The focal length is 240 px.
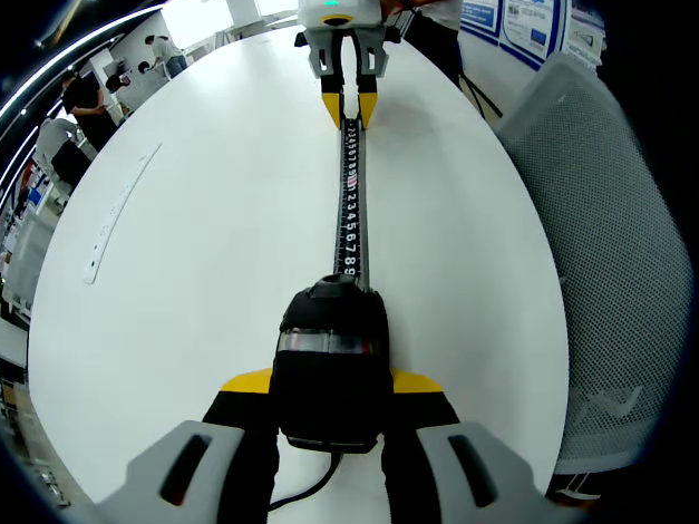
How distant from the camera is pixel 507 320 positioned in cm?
15.1

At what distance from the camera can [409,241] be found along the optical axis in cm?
18.3

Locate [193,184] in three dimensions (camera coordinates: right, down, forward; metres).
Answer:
(-0.192, -0.097, 0.233)

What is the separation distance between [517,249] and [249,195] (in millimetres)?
264

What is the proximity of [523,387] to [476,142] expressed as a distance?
0.904 ft

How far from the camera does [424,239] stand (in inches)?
7.24

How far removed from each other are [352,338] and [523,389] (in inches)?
6.45

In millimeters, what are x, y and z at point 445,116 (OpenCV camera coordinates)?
(137, -205, 266)

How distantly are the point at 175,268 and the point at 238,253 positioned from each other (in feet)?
0.245

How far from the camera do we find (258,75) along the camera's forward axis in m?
0.401

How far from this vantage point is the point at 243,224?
0.652 feet

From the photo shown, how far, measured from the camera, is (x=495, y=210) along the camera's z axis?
19.5 centimetres

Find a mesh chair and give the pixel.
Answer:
[619,250]

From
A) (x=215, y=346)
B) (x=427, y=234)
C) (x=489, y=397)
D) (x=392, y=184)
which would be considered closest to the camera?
(x=489, y=397)

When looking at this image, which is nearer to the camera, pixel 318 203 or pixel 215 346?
pixel 215 346

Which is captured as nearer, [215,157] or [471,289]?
[471,289]

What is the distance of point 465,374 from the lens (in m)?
0.138

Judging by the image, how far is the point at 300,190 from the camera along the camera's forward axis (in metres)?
0.212
